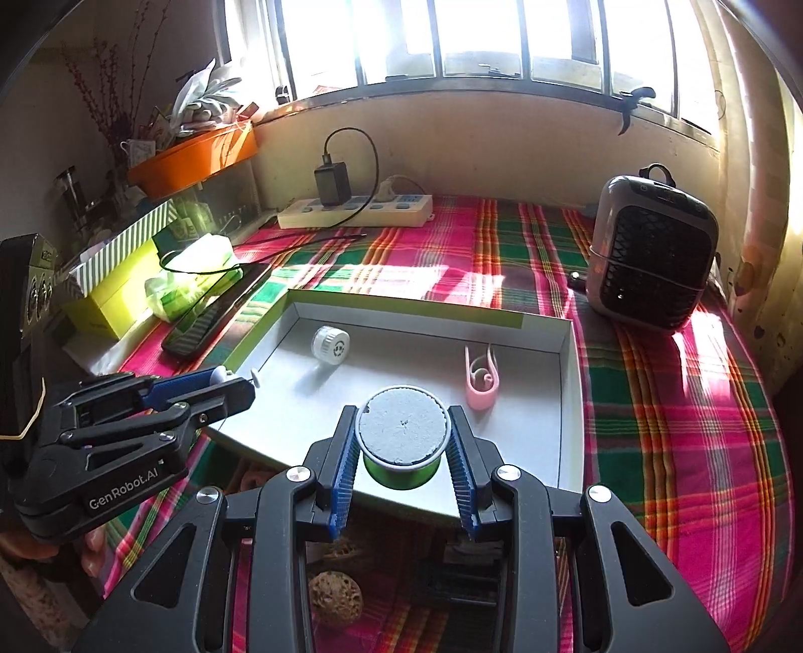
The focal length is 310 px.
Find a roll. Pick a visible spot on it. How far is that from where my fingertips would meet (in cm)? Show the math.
Where the fingertips would meet: pixel (401, 422), depth ≈ 12.9 cm
Roll: pixel (330, 344), depth ≈ 22.3 cm
Forward = object depth - fingertip depth = 22.3 - 12.9 = 9.4 cm
Right of the fingertips ≈ -5.1 cm
Down from the fingertips ≈ -3.1 cm
Total distance = sqrt(forward^2 + right^2 + down^2) = sqrt(9.4^2 + (-5.1)^2 + (-3.1)^2) = 11.1 cm
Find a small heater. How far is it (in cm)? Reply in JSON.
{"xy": [650, 256], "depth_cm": 17.9}
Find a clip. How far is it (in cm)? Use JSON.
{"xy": [482, 382], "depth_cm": 19.9}
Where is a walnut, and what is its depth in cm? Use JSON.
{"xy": [335, 598], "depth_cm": 10.0}
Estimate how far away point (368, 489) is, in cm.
16.5
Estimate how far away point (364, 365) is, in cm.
23.5
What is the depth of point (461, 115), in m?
0.392
